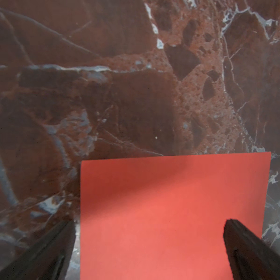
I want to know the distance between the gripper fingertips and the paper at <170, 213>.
My estimate: 3.9 cm.
